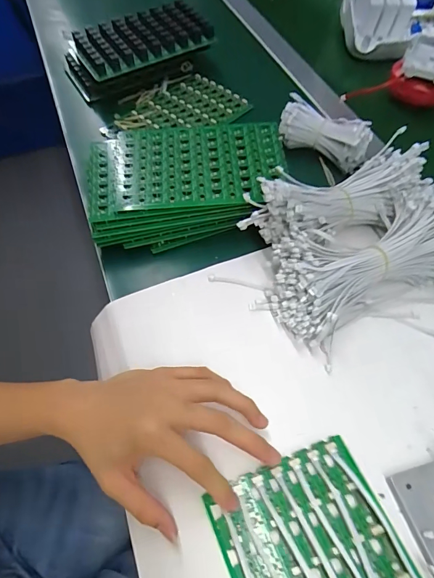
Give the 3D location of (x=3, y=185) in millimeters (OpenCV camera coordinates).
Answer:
(-949, -456, 1589)

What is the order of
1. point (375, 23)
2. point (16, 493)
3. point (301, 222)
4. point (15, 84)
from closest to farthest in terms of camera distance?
point (301, 222)
point (16, 493)
point (375, 23)
point (15, 84)

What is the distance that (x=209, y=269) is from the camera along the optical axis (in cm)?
38.5

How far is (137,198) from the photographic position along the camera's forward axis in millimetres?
381

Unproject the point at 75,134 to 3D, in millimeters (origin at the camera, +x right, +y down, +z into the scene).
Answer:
(-348, -376, 899)

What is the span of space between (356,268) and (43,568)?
429 mm

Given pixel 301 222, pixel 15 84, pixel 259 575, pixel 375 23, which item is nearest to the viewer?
pixel 259 575

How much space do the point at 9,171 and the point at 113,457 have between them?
1.657 m

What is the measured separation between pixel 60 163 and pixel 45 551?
4.869 feet

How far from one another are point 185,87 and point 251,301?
0.369 m

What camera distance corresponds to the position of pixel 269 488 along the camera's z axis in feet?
0.875

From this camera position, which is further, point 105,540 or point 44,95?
point 44,95

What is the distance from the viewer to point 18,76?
1278 mm

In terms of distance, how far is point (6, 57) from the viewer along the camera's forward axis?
48.68 inches

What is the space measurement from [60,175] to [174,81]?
1.143m

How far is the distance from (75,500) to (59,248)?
157.7cm

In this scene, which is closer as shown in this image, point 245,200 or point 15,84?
point 245,200

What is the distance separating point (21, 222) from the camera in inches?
66.23

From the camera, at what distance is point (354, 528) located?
0.822 feet

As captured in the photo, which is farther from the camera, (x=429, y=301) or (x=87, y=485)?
(x=87, y=485)

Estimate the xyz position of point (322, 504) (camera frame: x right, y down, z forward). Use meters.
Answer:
(0.078, 0.161, 0.259)

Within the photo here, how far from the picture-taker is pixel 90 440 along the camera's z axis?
0.271 metres

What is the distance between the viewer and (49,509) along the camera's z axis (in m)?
0.376
